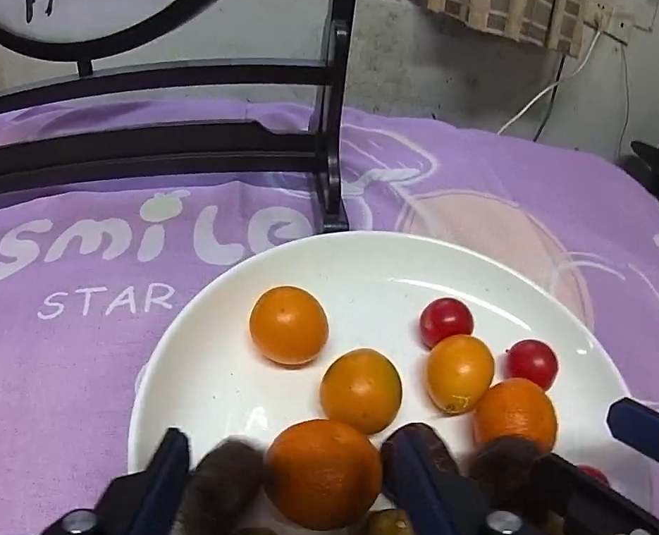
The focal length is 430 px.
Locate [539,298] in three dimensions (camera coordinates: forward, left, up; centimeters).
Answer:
(24.9, -13.2, -1.5)

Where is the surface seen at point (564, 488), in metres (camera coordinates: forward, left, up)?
(0.107, -0.075, -0.064)

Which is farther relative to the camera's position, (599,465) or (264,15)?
(264,15)

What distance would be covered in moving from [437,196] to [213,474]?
0.280 metres

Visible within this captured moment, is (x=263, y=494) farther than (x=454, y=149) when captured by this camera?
No

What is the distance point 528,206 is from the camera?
13.97 inches

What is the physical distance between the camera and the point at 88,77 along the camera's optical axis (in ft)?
0.802

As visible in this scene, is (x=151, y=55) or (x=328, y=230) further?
(x=151, y=55)

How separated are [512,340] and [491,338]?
0.014m

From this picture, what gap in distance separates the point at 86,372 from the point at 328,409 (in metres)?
0.126

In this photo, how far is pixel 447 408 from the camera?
197 mm

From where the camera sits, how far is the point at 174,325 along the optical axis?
19.3cm

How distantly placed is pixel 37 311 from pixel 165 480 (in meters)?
0.191

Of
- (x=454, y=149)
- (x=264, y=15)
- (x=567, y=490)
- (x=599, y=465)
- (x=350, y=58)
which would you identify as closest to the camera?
(x=567, y=490)

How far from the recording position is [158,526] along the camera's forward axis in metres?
0.075

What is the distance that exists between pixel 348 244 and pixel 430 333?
0.072 metres

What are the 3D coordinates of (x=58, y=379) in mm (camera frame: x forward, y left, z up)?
(188, 141, -55)

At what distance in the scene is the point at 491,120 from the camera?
992 millimetres

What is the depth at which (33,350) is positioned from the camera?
0.646 feet

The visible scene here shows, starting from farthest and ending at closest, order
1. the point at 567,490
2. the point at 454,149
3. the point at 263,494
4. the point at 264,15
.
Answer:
the point at 264,15 > the point at 454,149 > the point at 263,494 > the point at 567,490

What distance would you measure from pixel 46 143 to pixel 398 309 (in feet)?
0.936

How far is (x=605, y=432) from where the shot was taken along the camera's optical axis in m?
0.195

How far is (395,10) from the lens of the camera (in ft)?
2.618
